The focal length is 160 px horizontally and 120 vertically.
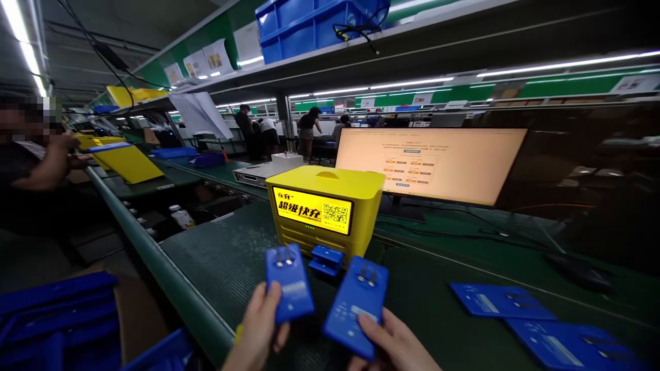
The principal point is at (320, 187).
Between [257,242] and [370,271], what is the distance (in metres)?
0.363

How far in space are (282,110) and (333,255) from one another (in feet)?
3.350

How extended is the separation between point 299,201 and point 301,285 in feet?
0.621

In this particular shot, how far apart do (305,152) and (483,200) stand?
362.4cm

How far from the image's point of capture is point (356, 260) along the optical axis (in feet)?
1.017

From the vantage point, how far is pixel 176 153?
1.974 meters

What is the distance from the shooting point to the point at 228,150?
435.6 centimetres

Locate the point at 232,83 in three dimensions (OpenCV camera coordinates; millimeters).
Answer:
(-412, -643, 767)

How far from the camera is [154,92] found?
1.321 m

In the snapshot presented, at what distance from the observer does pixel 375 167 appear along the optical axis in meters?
0.629

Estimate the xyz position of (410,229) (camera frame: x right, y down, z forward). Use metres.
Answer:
(0.298, 0.186, 0.540)

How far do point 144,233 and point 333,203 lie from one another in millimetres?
719

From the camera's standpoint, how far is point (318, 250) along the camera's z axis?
0.375 meters

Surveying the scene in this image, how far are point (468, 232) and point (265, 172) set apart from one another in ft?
3.103

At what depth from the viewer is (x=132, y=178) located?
1077 mm

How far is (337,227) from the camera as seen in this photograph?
32.8 centimetres

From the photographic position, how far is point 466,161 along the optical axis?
1.733ft

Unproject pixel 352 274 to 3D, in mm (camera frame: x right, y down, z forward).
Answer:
(55, 200, 281)
